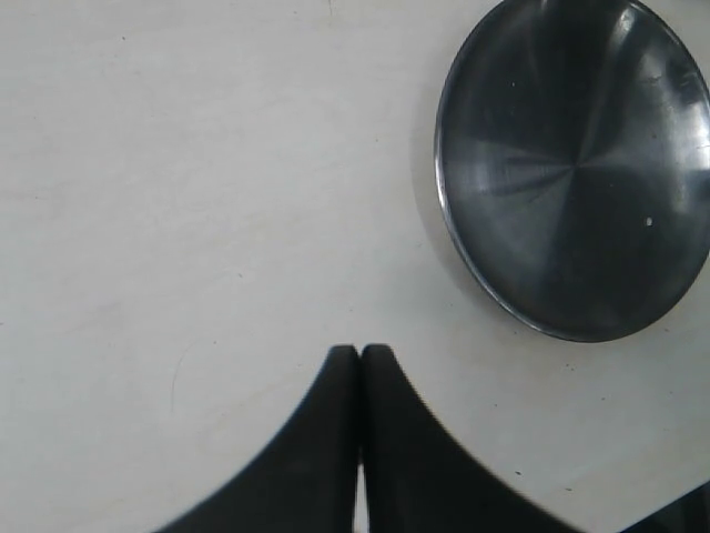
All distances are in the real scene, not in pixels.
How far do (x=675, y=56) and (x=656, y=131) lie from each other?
0.046 m

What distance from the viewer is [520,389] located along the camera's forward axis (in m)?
0.305

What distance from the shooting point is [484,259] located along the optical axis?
0.289 m

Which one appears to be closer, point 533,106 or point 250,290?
point 250,290

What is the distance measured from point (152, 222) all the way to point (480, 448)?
0.203 m

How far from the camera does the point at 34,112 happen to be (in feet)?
0.738

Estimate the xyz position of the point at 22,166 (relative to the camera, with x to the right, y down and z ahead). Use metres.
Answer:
(-0.133, -0.031, 0.223)

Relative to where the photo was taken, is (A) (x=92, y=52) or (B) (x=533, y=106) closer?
(A) (x=92, y=52)

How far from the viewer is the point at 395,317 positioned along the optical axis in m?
0.279

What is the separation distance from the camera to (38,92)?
225 mm

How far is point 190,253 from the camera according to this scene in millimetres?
245

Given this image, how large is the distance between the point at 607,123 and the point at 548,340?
13.3cm

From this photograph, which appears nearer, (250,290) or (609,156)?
(250,290)

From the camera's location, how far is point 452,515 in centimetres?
6.0

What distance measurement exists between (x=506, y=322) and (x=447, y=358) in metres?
0.041

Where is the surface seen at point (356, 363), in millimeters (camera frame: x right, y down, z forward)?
(1, 23, 105)

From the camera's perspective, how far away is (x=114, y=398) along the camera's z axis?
0.759 feet

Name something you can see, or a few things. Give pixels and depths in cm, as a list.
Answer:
- plate (577,168): 32.0 cm
